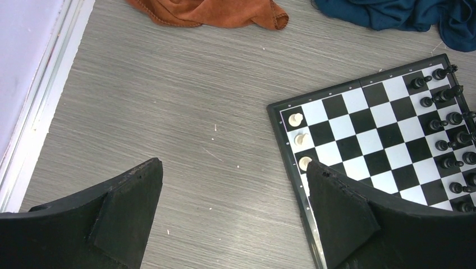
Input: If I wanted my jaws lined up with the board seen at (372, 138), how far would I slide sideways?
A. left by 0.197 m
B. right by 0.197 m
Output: B. right by 0.197 m
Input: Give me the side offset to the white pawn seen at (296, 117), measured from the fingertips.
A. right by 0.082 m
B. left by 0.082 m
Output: A. right by 0.082 m
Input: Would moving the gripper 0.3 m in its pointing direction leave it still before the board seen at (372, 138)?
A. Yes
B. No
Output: B. No
